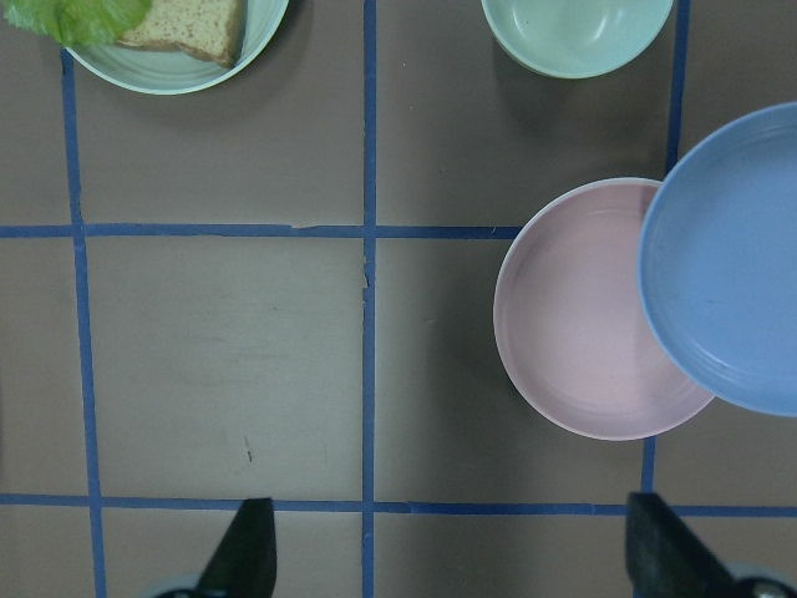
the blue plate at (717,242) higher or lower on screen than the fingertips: higher
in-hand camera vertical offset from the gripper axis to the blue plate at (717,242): 7cm up
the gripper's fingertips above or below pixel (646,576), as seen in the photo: above
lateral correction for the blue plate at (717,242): 20cm right
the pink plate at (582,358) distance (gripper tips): 35cm
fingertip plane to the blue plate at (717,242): 25cm
